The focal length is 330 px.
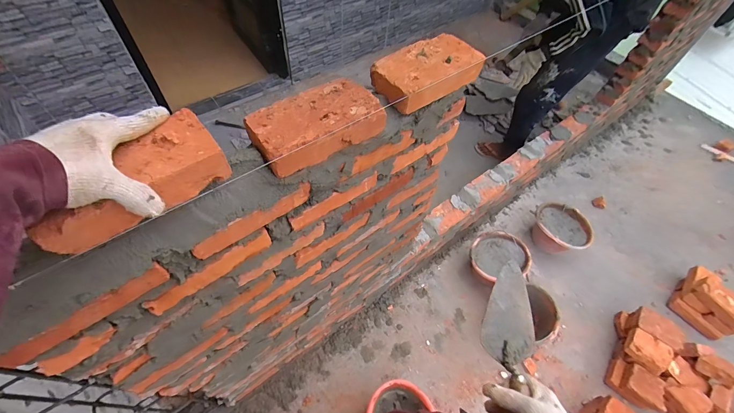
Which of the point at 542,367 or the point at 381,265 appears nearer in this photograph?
the point at 381,265

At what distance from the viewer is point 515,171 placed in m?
1.514

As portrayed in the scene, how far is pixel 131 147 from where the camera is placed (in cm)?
37.2

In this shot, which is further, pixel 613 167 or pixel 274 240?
pixel 613 167

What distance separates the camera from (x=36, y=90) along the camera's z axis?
1.356 meters

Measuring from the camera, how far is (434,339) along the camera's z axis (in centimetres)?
135.3

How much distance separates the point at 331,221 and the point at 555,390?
1.236 metres

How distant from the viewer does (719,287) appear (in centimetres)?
139.3

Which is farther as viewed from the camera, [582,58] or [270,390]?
[582,58]

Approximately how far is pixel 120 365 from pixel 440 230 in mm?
1062

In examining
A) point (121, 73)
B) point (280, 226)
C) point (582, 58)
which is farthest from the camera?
point (121, 73)

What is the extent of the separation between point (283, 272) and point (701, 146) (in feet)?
8.803

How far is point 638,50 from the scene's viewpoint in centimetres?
152.7

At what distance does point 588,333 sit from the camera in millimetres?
1390

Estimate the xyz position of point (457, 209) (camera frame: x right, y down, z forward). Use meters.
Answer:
(0.375, 0.012, 1.365)

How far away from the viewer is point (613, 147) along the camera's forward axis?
2046 millimetres

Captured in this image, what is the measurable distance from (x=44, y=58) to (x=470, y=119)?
81.60 inches

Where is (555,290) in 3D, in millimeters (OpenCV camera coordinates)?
(864, 386, 1511)

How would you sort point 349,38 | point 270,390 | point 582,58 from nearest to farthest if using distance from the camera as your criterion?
point 270,390
point 582,58
point 349,38

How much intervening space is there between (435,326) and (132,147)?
1.285 metres

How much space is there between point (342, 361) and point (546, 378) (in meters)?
0.797

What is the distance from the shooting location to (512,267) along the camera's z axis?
0.584m

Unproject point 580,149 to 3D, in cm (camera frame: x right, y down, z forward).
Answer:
(129.4, -34.7, 199.5)
